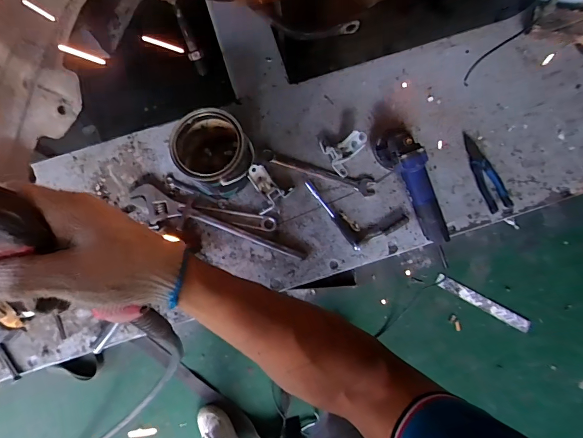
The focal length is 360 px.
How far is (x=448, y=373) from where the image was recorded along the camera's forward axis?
1360 mm

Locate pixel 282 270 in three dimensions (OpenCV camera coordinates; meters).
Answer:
(-0.021, 0.122, 0.867)

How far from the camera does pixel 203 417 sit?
127.3cm

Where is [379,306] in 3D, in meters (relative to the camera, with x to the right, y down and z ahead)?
(0.327, 0.327, 1.359)

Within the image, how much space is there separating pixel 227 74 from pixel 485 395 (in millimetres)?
1431

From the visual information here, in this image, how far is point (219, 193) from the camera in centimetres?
89.8

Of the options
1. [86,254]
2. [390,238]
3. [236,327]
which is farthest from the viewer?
[390,238]

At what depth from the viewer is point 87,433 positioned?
1340mm

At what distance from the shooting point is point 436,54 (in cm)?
98.5

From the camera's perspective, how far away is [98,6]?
2.102ft

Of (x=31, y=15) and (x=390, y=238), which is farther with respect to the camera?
(x=390, y=238)

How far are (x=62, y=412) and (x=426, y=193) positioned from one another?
4.874 feet

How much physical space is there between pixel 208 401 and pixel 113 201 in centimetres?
81.7

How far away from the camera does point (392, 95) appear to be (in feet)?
3.11

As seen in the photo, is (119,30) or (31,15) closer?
(31,15)

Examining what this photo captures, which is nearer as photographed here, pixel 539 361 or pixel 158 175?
pixel 158 175

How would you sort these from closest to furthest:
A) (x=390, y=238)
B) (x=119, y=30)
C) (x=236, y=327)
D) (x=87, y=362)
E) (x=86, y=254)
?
1. (x=86, y=254)
2. (x=236, y=327)
3. (x=119, y=30)
4. (x=390, y=238)
5. (x=87, y=362)

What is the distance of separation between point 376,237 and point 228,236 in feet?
1.17

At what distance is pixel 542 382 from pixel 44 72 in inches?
67.16

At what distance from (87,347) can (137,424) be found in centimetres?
55.8

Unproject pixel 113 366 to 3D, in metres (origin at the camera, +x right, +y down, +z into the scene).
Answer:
(-0.656, 0.545, 1.342)

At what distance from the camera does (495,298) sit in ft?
4.50

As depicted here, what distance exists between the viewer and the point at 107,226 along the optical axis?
263 millimetres
